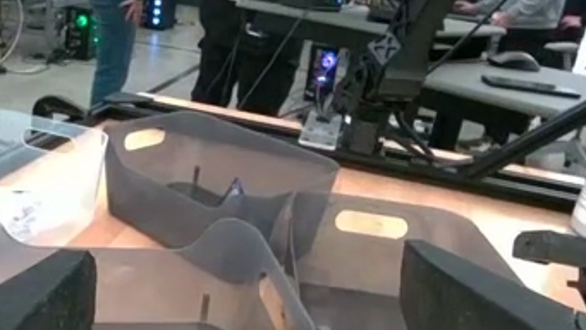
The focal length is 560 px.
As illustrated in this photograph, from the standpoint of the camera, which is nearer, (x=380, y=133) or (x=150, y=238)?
(x=150, y=238)

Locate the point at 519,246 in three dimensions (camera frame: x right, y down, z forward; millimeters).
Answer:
(158, 58, 428)

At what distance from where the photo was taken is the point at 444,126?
1218 mm

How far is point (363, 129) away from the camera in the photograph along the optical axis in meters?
0.770

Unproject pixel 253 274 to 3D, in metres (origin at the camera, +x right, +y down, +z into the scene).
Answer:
(-0.027, 0.071, 0.363)

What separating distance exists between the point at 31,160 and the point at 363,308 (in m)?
0.336

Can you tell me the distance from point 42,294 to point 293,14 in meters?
1.263

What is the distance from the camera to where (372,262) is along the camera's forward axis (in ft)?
1.557

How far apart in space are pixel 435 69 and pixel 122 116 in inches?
28.90

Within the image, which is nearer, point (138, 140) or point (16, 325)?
point (16, 325)

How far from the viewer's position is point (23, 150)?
0.508m

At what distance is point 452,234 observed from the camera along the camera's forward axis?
0.458m

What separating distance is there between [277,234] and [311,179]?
0.106 metres

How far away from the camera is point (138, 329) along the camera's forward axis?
1.245 ft

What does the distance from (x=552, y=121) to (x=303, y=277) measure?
17.38 inches

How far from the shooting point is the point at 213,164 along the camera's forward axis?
606mm

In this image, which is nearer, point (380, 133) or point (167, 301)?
point (167, 301)

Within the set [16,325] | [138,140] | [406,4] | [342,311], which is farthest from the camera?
[406,4]

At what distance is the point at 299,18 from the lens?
1.267 metres

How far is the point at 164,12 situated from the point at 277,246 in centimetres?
465.2

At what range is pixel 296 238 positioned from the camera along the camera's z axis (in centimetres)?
46.2

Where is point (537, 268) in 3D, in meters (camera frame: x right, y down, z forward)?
(0.234, 0.102, 0.592)

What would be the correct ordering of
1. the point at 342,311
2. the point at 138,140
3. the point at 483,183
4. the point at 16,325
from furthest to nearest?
the point at 483,183 > the point at 138,140 > the point at 342,311 > the point at 16,325
